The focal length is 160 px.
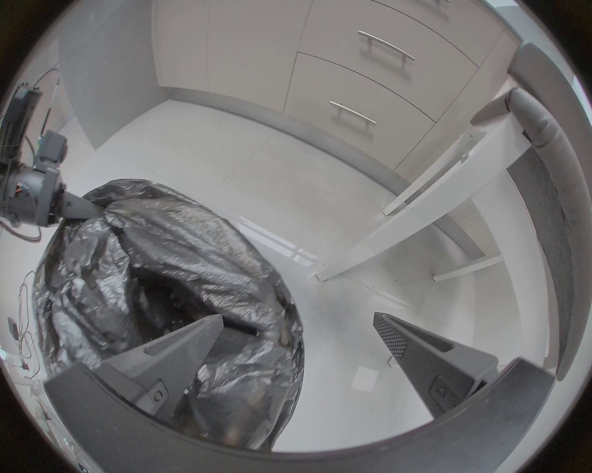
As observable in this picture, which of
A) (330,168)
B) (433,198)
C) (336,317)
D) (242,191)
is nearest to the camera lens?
(433,198)

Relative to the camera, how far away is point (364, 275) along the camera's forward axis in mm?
430

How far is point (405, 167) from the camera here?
46.9 centimetres

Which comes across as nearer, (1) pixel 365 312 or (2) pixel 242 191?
(1) pixel 365 312

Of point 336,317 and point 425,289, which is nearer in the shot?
point 336,317

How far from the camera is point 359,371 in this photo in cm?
31.6

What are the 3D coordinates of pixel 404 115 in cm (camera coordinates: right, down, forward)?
(31.7, -35.4, 33.6)

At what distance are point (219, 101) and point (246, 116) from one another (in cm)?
16.7

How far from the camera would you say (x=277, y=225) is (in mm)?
427

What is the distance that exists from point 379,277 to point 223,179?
0.559m

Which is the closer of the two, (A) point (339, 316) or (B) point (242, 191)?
(A) point (339, 316)

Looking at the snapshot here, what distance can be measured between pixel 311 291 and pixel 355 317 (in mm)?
139

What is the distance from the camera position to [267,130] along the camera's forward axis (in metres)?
0.599

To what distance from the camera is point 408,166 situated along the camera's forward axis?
0.459 metres

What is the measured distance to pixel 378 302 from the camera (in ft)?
1.334

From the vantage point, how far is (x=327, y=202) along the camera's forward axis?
1.648ft

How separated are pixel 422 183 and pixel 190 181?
69.5 centimetres

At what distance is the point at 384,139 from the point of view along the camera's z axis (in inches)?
16.79

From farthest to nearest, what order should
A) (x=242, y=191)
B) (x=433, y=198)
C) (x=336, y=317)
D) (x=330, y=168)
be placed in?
(x=330, y=168), (x=242, y=191), (x=336, y=317), (x=433, y=198)

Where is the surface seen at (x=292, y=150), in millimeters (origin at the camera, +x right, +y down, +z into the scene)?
(-12, -338, 575)

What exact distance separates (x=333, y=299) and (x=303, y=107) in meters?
0.606

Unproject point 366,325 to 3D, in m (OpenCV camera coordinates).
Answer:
(0.190, 0.238, 0.372)

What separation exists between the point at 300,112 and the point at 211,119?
41.8 centimetres
